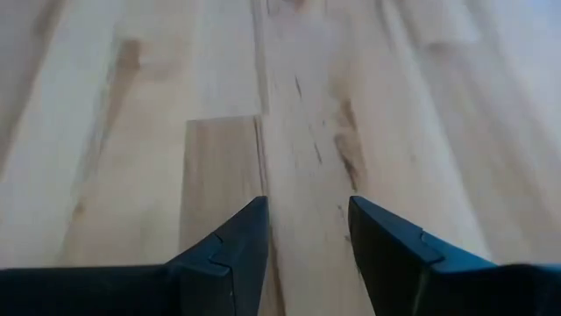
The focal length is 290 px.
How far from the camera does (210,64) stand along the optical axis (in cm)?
16.4

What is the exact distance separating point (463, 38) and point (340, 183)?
0.122 m

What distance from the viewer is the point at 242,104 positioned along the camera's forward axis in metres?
0.152

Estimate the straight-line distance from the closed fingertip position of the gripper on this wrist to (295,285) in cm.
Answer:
3.4

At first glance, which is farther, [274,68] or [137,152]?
[274,68]

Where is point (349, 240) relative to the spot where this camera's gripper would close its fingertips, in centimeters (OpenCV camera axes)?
(1.7, 1.6, 1.3)

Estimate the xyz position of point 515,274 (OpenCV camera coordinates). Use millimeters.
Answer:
(31, 15, 38)

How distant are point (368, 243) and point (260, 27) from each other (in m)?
0.145

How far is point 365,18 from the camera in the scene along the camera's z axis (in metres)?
0.177

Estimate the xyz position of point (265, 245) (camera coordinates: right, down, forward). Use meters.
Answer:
(-0.007, 0.028, 0.093)

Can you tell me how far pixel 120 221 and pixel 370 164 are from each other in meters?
0.118

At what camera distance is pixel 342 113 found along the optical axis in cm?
14.9

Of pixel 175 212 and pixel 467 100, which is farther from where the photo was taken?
pixel 467 100

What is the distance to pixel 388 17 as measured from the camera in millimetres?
177

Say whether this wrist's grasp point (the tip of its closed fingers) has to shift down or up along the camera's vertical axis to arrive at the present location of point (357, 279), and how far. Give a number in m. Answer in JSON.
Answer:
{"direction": "down", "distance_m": 0.030}

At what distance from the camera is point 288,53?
0.166m

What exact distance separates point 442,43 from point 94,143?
0.201 meters

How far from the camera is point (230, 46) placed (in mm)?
169

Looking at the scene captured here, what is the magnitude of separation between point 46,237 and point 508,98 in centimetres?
23.6

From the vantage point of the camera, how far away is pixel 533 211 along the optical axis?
126 millimetres

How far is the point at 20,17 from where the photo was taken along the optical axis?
7.15 inches

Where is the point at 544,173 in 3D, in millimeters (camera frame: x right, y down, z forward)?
(122, 7, 133)

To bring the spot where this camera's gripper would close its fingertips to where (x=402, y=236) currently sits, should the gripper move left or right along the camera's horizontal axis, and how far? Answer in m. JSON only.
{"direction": "right", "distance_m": 0.019}

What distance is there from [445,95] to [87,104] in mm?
194
